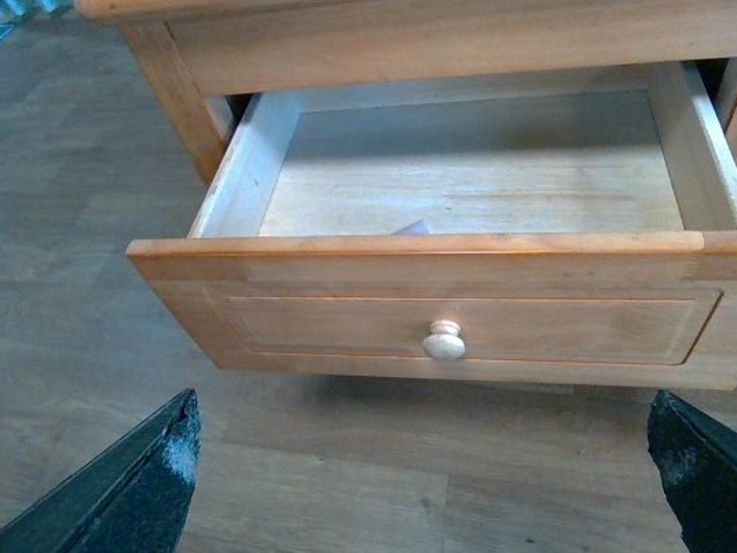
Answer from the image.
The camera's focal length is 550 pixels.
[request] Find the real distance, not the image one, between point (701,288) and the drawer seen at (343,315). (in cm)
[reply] ~19.6 cm
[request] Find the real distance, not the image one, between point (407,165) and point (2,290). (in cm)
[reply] ~81.5 cm
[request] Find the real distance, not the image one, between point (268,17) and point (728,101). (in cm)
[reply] ~30.6 cm
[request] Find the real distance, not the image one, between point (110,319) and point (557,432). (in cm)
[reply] ~66.7 cm
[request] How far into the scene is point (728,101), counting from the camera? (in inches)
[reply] 14.1 in.
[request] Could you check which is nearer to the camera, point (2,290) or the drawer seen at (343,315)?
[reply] The drawer seen at (343,315), by the look of it.
